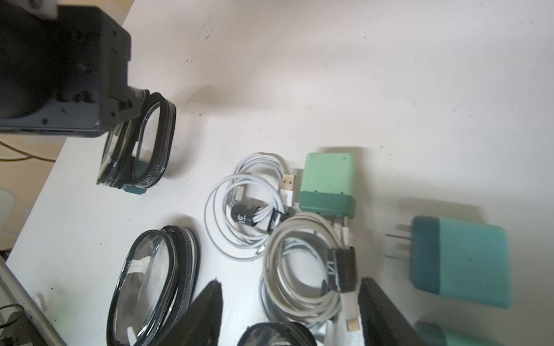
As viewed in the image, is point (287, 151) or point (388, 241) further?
point (287, 151)

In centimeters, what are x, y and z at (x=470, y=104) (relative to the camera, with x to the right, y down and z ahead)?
(14.8, -4.9, 16.4)

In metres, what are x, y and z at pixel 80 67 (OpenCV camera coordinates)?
(-0.118, -0.059, 0.137)

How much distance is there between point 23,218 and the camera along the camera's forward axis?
49.9 cm

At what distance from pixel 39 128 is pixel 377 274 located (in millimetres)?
238

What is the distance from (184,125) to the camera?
31.3 centimetres

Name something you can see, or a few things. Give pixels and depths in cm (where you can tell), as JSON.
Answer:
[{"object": "coiled cable", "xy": [274, 264]}, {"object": "green plug", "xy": [329, 181], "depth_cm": 17.0}]

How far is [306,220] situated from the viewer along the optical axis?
172 mm

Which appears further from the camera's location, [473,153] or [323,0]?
[323,0]

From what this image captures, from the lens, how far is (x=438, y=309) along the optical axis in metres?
0.142

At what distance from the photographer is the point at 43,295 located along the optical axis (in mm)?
347

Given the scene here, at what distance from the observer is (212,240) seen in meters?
0.237

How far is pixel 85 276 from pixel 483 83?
1.592ft

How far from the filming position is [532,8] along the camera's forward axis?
0.532 ft

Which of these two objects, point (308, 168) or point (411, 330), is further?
point (308, 168)

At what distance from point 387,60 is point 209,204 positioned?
0.748 feet

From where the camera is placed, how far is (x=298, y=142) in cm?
22.3

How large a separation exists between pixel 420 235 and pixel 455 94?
0.374 feet
